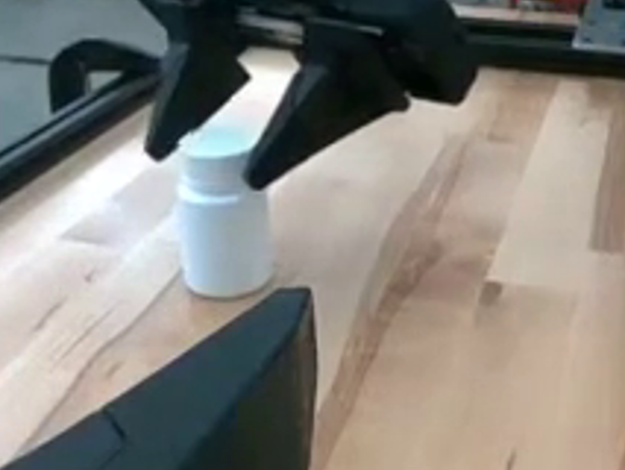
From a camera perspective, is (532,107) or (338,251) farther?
(532,107)

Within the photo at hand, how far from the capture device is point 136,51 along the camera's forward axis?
0.667m

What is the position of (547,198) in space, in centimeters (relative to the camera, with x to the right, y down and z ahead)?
(12.5, -1.9, 49.4)

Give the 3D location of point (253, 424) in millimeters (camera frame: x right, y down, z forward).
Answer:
(-5, 16, 82)

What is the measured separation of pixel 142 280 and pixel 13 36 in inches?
113.79

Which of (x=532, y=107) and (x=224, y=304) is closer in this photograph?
(x=224, y=304)

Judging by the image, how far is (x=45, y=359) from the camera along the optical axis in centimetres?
38.8

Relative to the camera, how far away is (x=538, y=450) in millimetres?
331

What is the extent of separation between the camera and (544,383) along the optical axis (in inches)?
14.40

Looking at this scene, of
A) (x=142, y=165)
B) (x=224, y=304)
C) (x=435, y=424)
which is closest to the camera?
(x=435, y=424)

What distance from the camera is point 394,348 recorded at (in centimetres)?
39.1

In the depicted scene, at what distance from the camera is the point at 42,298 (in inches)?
17.01

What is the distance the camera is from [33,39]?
10.133 ft

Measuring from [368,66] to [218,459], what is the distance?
0.348m

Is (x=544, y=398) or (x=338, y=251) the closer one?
(x=544, y=398)

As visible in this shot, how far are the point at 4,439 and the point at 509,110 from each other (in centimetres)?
36.9

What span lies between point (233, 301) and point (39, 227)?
117mm

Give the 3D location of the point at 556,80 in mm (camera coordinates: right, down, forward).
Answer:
(167, -105, 632)

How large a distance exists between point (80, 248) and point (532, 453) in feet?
0.804

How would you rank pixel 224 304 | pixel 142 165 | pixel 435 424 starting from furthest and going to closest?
pixel 142 165, pixel 224 304, pixel 435 424

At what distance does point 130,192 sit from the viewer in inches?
20.75

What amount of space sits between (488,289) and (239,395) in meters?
0.355

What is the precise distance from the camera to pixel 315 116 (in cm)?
41.2
